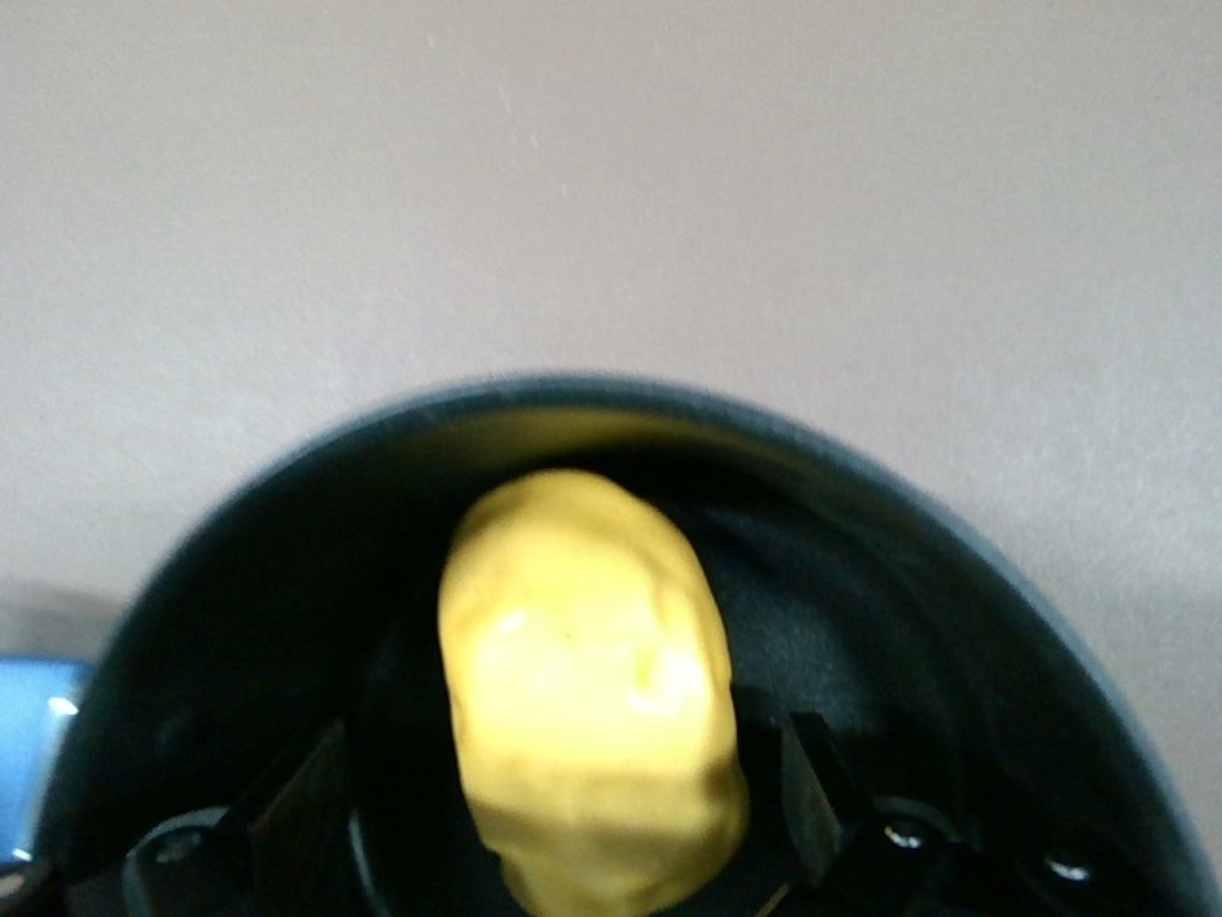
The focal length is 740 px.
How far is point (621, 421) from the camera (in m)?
0.125
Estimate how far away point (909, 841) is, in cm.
10.2
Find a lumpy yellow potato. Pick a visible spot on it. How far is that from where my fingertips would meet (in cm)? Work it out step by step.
Where the fingertips would meet: at (567, 730), depth: about 16.4 cm
Lumpy yellow potato: at (583, 635), depth: about 13.6 cm
Ahead = object depth - fingertip depth = 13.6 - 16.4 = -2.8 cm
Right of the fingertips: about 0.5 cm
Down from the fingertips: about -2.8 cm
Straight-line distance = sqrt(ahead^2 + right^2 + down^2) = sqrt((-2.8)^2 + 0.5^2 + (-2.8)^2) = 4.0 cm
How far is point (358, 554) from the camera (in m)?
0.152
